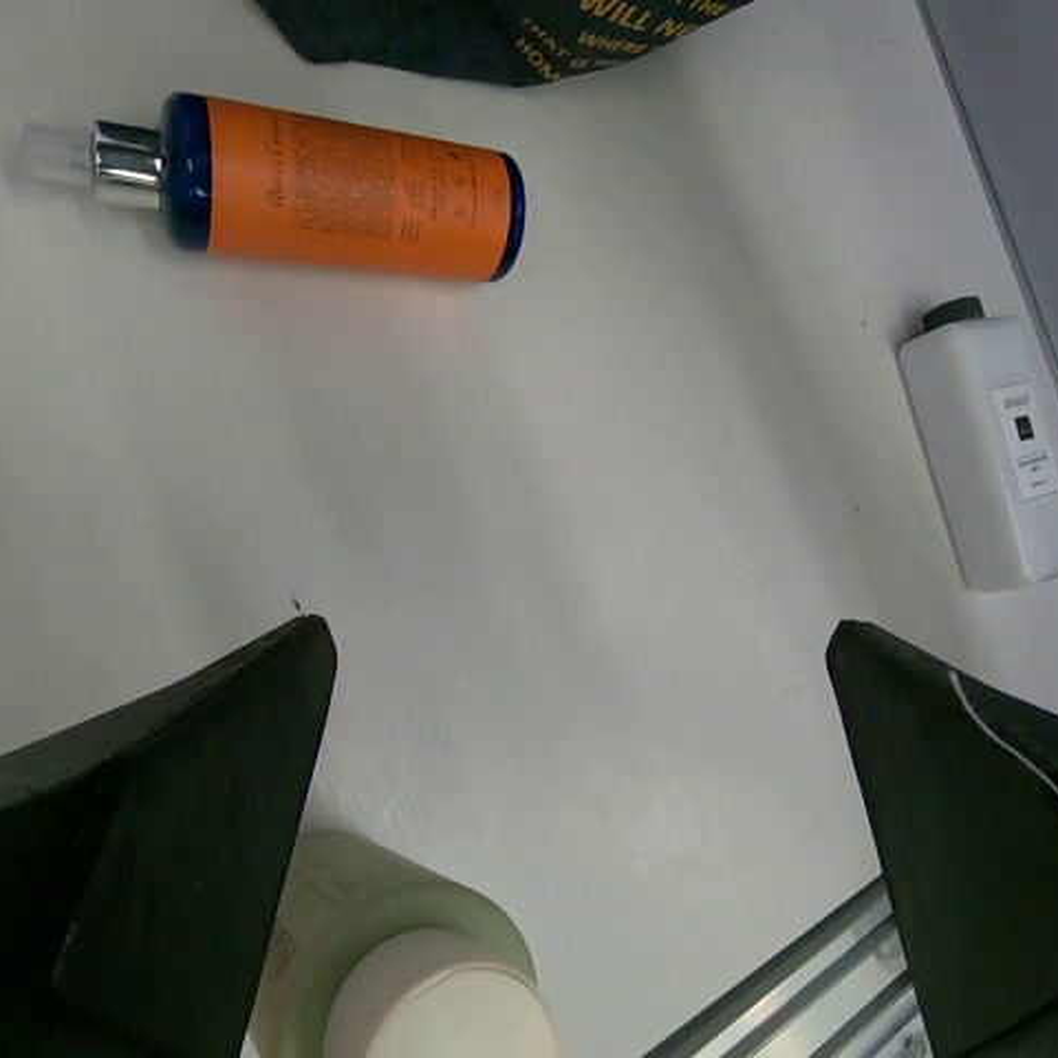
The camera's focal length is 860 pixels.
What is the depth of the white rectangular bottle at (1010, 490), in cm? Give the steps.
Physical size ≈ 16.2 cm
Edge pixels: (958, 321), (1039, 582)
Apparent size = sqrt((1039 - 958)^2 + (582 - 321)^2) = 273 px
Depth = focal length * physical size / apparent size = 860 * 16.2 / 273 = 51.0 cm
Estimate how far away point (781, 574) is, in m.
0.461
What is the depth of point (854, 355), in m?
0.522
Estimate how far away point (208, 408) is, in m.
0.334
